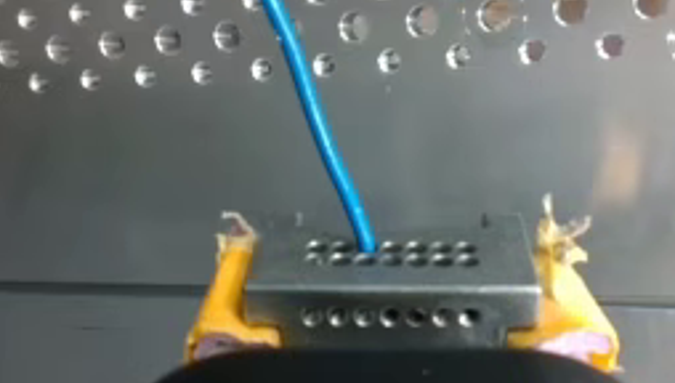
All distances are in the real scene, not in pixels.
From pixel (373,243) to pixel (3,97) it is 0.23 meters.
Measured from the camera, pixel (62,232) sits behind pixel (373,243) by 0.19 meters.
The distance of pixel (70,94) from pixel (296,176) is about 0.09 meters.
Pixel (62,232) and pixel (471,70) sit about 0.17 meters from each other.
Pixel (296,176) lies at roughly 0.27 meters from the camera.
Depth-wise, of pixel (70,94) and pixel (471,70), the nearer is pixel (471,70).
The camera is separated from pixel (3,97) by 0.31 meters.
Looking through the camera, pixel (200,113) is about 0.28 meters away.
